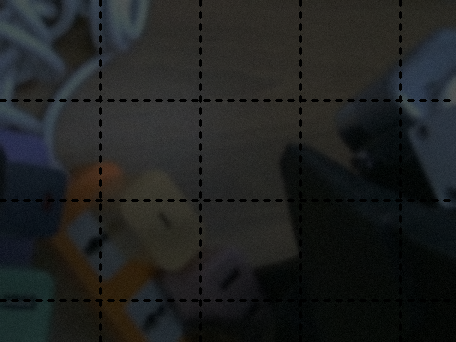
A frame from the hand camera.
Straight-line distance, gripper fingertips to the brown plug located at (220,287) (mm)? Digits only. 105
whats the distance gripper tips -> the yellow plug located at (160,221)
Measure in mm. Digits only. 84
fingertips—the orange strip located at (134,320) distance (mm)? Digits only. 136
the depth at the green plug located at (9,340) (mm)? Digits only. 185
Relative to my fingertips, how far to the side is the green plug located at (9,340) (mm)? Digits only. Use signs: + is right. -50
